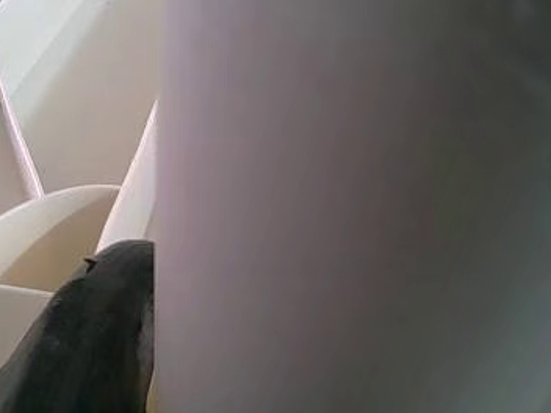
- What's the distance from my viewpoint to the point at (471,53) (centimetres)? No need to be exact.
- 5 cm
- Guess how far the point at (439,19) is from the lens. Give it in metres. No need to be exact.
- 0.05 m
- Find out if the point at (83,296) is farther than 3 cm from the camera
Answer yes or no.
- yes
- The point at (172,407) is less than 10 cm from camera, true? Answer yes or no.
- yes
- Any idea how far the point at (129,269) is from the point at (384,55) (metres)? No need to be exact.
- 0.04 m
